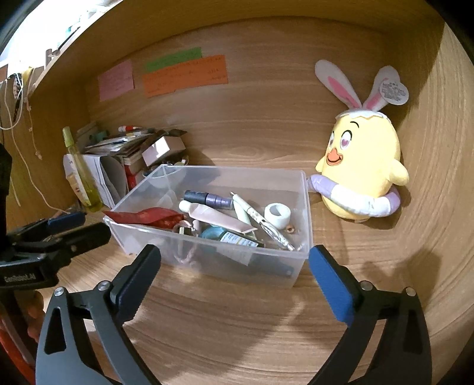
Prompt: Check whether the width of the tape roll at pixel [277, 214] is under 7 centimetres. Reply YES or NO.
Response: YES

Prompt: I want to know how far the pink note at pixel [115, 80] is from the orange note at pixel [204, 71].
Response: about 26.4 centimetres

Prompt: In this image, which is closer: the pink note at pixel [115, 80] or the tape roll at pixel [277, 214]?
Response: the tape roll

